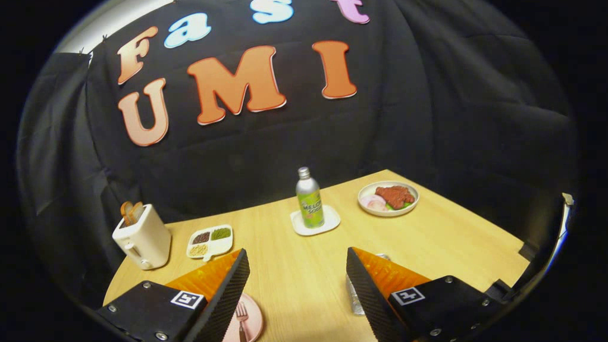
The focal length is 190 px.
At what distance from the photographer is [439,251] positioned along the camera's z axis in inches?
12.38

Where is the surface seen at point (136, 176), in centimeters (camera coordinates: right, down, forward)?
(-83.5, 2.9, 70.8)

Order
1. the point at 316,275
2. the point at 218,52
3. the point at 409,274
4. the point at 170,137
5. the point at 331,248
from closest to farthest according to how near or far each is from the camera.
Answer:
the point at 409,274 → the point at 316,275 → the point at 331,248 → the point at 218,52 → the point at 170,137

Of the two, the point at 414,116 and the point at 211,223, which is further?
the point at 414,116

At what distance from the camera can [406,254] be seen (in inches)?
13.58

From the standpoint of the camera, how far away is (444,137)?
713mm

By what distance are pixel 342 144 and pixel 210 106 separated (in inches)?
21.73

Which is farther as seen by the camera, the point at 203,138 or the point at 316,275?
the point at 203,138

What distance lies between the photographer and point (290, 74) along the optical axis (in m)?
0.651

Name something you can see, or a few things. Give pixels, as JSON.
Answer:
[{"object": "wire cutlery holder", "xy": [354, 298]}, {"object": "pink plate", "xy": [251, 322]}]

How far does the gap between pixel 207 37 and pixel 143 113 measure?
46.1 centimetres

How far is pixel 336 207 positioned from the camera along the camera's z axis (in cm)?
61.5

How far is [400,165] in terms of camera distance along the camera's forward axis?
841mm

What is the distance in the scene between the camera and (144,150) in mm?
667

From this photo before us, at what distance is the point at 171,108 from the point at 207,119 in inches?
7.12

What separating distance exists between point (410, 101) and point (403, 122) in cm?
11.8

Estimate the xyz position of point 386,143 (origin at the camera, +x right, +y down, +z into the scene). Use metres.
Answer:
(0.369, -0.140, 0.812)

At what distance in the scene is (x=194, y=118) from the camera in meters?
0.656
